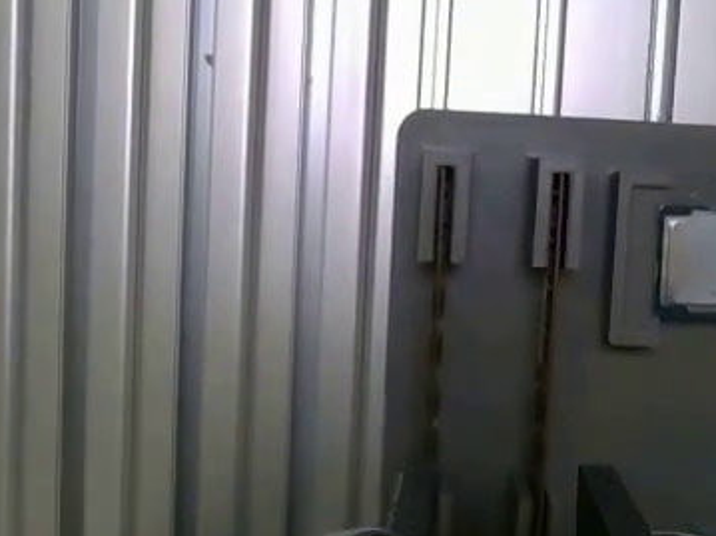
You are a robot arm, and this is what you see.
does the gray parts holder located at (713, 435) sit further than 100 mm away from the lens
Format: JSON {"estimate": true}
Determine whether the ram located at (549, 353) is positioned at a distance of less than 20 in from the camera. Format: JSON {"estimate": true}
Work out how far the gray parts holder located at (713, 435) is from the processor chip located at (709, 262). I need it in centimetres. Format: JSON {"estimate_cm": 6.3}
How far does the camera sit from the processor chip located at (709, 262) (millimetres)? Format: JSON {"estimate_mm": 245}
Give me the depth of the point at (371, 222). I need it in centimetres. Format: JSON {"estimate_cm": 27.3}
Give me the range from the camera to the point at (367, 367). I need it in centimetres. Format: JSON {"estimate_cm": 27.7}
